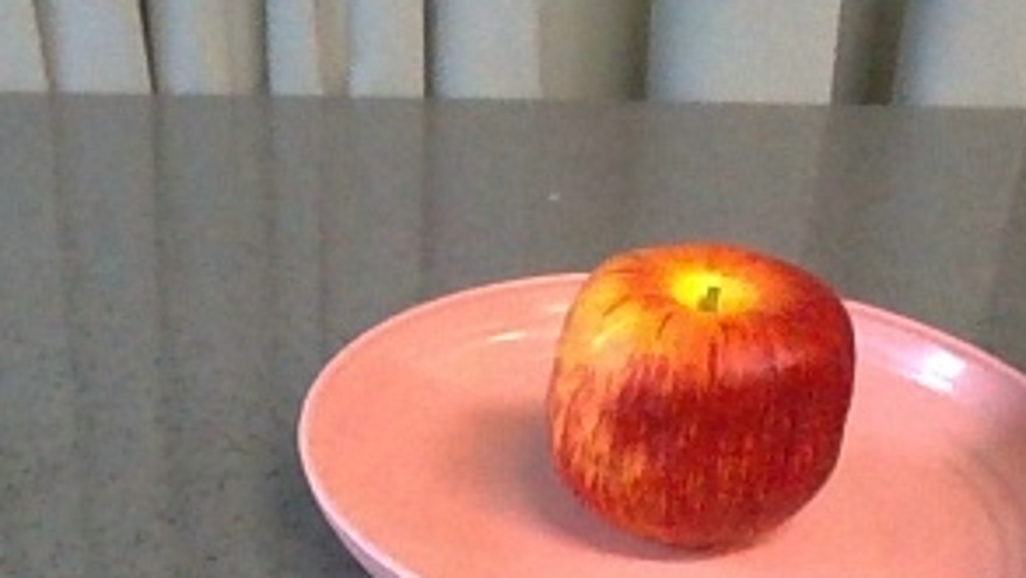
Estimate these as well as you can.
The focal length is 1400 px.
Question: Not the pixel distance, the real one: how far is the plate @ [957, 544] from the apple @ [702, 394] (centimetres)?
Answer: 8.6 centimeters.

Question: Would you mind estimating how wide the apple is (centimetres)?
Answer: 6.6 centimeters.

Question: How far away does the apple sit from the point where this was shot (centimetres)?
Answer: 29.9 centimeters.

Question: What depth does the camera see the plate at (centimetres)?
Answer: 33.7 centimeters.

